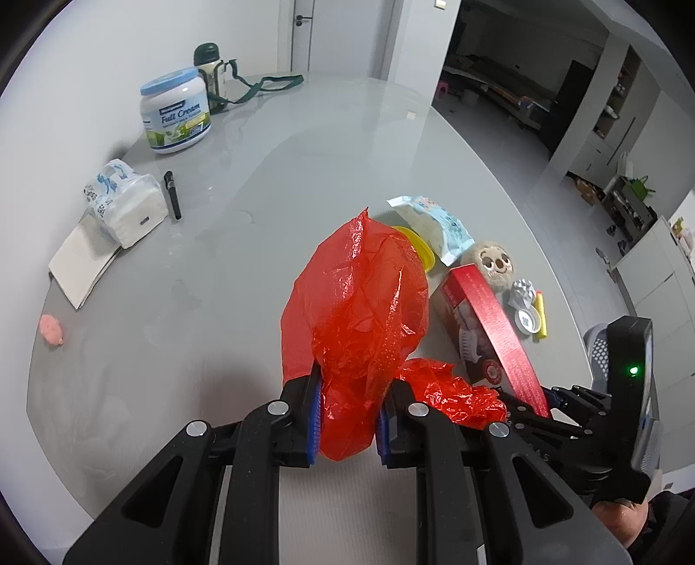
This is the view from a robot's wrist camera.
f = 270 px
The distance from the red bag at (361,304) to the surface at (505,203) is 466 mm.
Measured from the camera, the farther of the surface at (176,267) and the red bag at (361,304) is the surface at (176,267).
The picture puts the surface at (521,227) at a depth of 385 mm.
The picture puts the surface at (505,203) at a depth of 415 mm.
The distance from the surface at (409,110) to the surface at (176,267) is 675 mm.
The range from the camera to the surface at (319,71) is 1739 mm.
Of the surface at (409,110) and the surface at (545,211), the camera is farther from the surface at (545,211).
